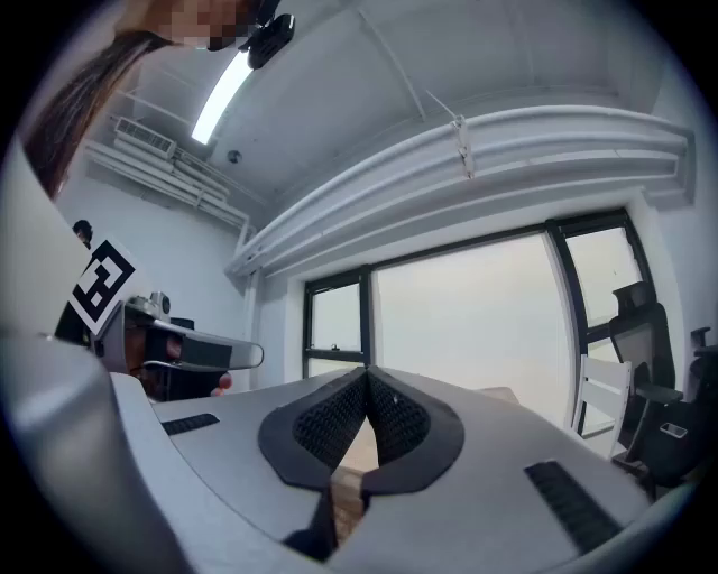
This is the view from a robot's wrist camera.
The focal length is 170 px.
### Now find how far the point at (x=328, y=330) is from the point at (x=477, y=316).
[A] 1.48 m
[B] 0.74 m
[C] 0.37 m
[D] 0.19 m
A

### What's the spatial distance between the point at (x=516, y=293) and the point at (x=332, y=295)?
[A] 6.02 m
[B] 3.24 m
[C] 0.94 m
[D] 1.74 m
D

### how much deeper in the frame is the point at (x=429, y=247) than the point at (x=516, y=293)
[A] 0.67 m
[B] 1.22 m
[C] 0.37 m
C

### Compare the depth of the point at (x=477, y=316) and the point at (x=403, y=330). Which is farther?
[A] the point at (x=403, y=330)
[B] the point at (x=477, y=316)
A

### From where this photo was taken, how far away is the point at (x=332, y=295)?
[A] 1.91 m
[B] 4.06 m
A

### What's the distance to the point at (x=435, y=177) from the camera position?
[A] 1.73 m
[B] 0.90 m
B

